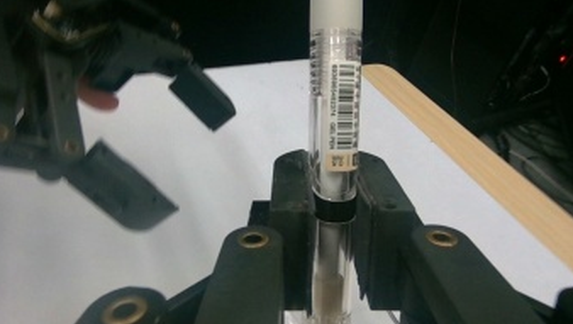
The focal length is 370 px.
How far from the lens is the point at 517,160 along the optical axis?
144.3 cm

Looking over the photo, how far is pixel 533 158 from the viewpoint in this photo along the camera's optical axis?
1464 millimetres

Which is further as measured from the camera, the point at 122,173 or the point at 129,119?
the point at 129,119

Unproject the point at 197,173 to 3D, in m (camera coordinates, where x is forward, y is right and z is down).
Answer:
(0.333, -0.080, 0.011)

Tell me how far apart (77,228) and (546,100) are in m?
1.88

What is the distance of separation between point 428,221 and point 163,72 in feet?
0.82

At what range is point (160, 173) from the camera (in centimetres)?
32.7

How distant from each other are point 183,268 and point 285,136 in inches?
7.05

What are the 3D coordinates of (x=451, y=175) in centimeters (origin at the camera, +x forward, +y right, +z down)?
(38.2, 17.3, 1.4)

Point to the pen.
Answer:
[336, 94]

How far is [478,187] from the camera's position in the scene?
0.37 meters

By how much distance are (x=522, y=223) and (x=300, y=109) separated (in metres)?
0.27

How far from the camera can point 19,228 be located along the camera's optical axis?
269 mm

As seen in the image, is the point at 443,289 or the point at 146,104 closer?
the point at 443,289

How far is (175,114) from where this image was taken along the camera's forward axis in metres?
0.39

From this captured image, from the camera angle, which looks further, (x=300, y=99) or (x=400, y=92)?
(x=400, y=92)

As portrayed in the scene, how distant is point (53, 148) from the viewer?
0.458 feet

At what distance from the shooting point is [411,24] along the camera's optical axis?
1381 mm
